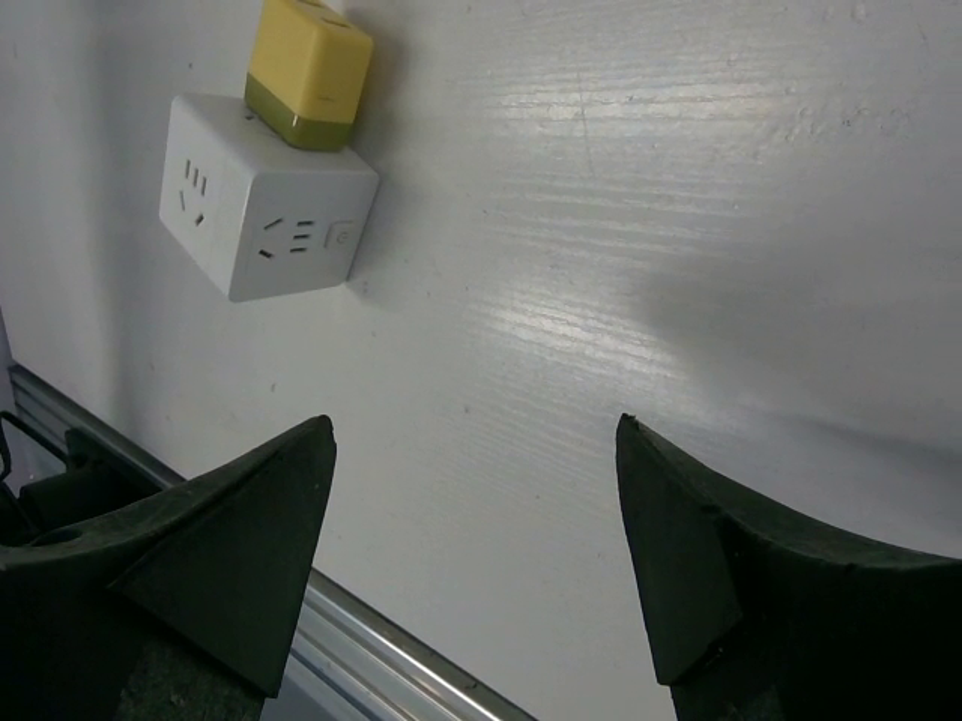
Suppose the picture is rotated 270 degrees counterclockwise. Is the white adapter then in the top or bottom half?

top

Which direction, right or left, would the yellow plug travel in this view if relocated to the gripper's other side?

right

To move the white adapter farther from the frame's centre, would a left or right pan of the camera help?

right

